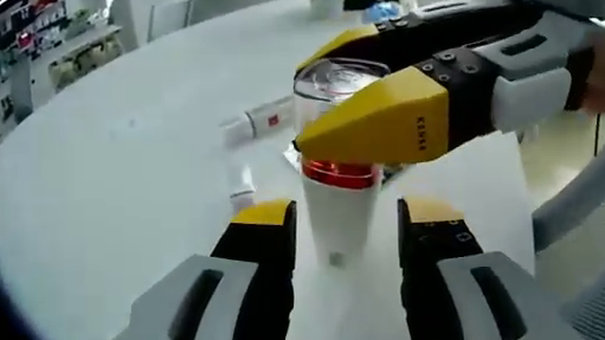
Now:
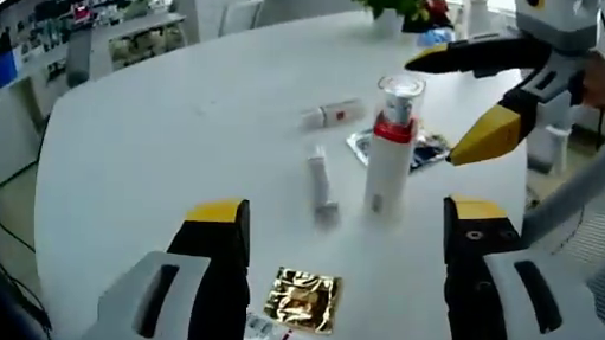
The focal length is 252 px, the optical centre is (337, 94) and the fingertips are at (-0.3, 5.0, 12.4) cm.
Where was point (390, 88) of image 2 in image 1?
[312, 82]
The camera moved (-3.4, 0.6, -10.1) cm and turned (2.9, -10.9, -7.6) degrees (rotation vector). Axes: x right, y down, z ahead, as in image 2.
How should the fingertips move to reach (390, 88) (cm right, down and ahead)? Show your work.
In image 1: (312, 82)
Lens distortion: small
With the camera's turn undone = (312, 82) rotated by (-2.9, 10.9, 7.6) degrees = (361, 95)
Shift in x = 361 - 390 = -29 px
Pixels from centre = 361 - 337 = 24 px
Depth = (focal length * move right - pixels from centre * move ahead) / shift = (252 * (-3.4) - 24 * (-10.1)) / (-29) = (-856.8 - (-242.4)) / (-29) = -614.4 / (-29) = 21.2 cm
Right of the camera = (x - centre x) * depth / focal length = (390 - 337) * 21.2 / 252 = 4.5 cm
Down from the camera = (y - centre y) * depth / focal length = (88 - 94) * 21.2 / 252 = -0.5 cm
From the fingertips = (right, down, depth) - fingertips = (4.5, -0.5, 21.2) - (-0.3, 5.0, 12.4) = (4.8, -5.5, 8.8) cm
Between the fingers? no
